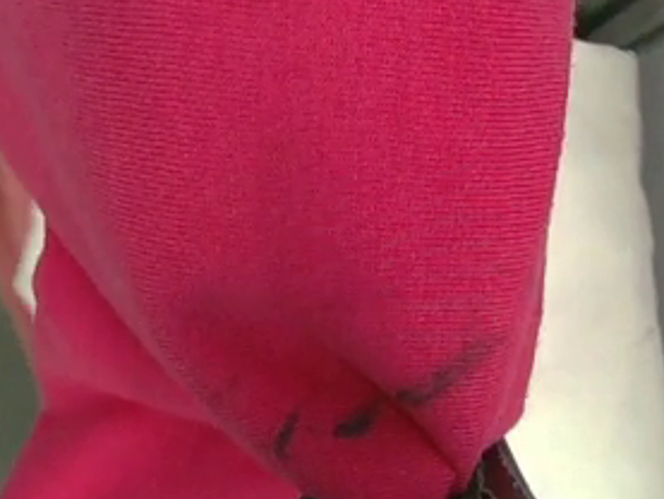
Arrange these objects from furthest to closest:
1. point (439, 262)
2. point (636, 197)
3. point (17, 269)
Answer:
point (636, 197) → point (17, 269) → point (439, 262)

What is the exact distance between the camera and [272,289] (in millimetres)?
109

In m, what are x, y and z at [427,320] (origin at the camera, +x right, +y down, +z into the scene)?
(0.011, 0.008, 0.107)

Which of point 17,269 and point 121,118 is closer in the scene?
point 121,118

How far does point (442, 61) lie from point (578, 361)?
26.2 centimetres

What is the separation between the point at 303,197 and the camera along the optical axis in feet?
0.35

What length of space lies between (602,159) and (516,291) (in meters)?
0.27

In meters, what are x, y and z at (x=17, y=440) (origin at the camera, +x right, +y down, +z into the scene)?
(-0.106, 0.065, 0.332)

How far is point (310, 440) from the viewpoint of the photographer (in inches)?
4.27

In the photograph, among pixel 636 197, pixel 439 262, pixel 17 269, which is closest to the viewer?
pixel 439 262

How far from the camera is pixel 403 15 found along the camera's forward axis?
10.9 centimetres

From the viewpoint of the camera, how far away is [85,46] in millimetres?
113

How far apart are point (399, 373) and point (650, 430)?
0.28m

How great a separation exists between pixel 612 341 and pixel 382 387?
269 mm

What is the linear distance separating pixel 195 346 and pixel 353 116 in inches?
1.27

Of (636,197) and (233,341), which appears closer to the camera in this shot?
(233,341)

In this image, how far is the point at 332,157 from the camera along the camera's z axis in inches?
4.23

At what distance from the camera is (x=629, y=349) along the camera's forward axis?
357 mm

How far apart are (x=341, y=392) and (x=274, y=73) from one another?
3.7cm

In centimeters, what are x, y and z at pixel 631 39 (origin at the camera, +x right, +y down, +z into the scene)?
(13.6, -9.5, 41.7)

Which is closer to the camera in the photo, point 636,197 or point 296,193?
point 296,193

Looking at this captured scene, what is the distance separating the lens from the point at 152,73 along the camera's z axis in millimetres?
111

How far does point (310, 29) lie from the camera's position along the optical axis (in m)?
0.11
